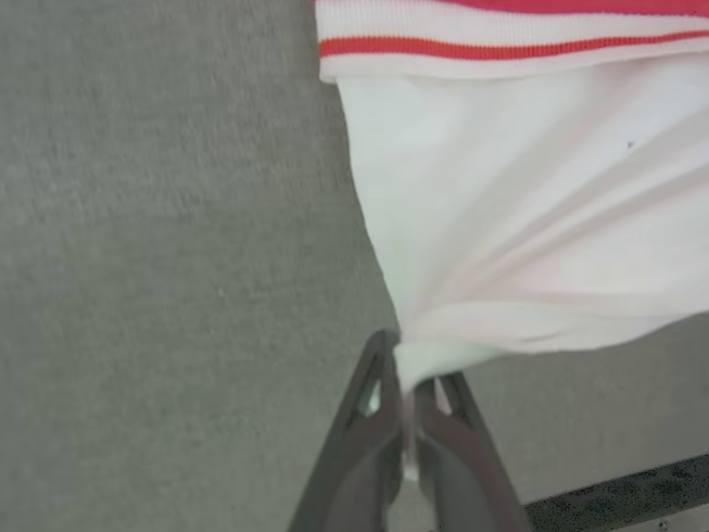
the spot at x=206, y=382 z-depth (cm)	17.8
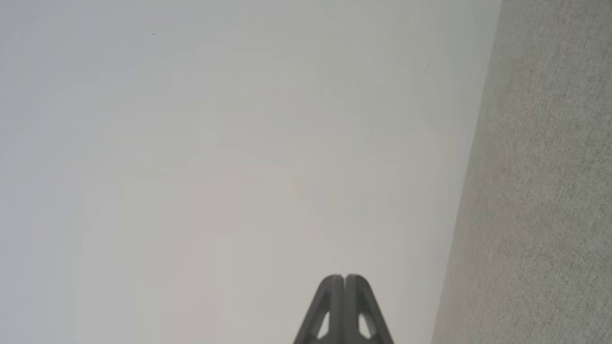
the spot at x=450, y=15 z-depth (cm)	49.5
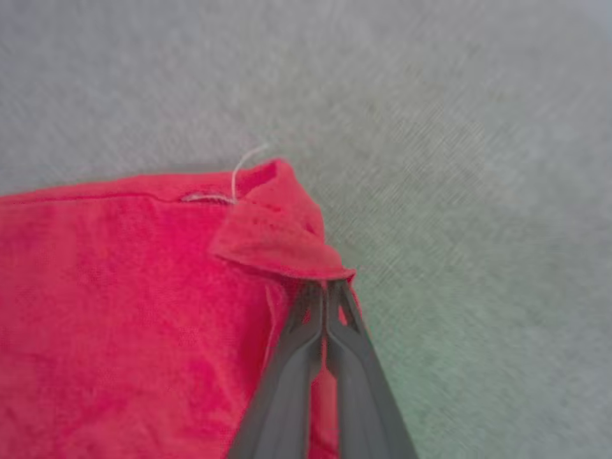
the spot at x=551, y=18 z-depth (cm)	15.4
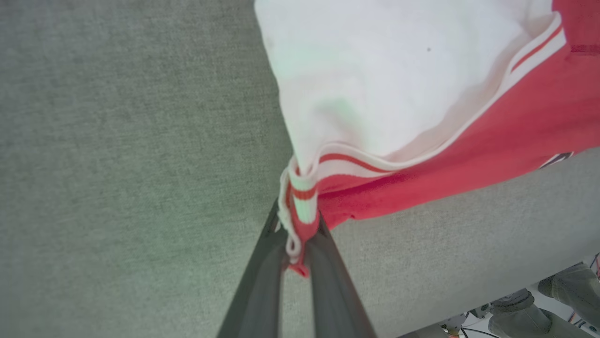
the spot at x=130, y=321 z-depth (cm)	12.6
